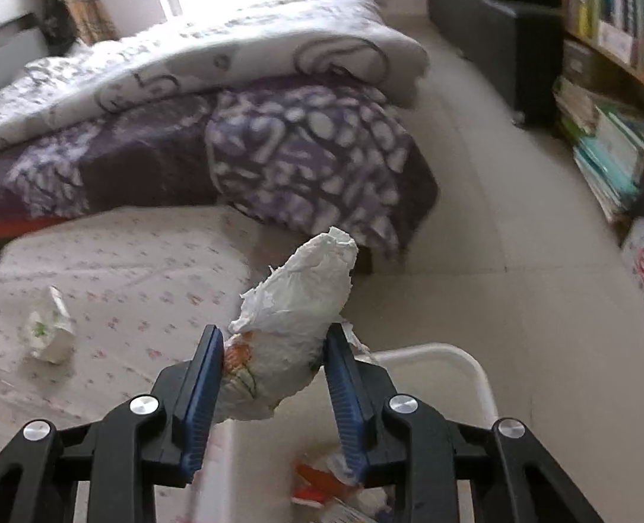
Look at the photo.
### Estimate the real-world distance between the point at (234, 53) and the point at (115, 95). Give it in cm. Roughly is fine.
Estimated: 28 cm.

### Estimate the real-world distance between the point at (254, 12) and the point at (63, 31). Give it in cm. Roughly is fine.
Estimated: 171 cm.

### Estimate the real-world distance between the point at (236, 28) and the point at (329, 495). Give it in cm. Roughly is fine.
Estimated: 111 cm.

